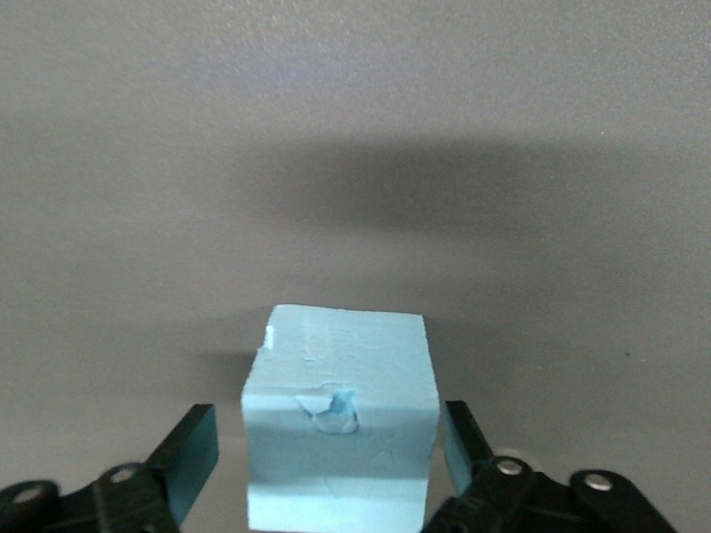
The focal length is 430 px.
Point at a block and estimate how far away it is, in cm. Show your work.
Pixel: (341, 400)
Endpoints: (243, 419), (437, 419)
Span in pixels = 437 - 243 = 194 px
True span: about 5.6 cm
Distance = focal length * true span / span in pixels = 430 * 5.6 / 194 = 12.4 cm
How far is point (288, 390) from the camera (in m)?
0.124
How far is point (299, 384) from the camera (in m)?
0.127
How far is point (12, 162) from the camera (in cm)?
15.3
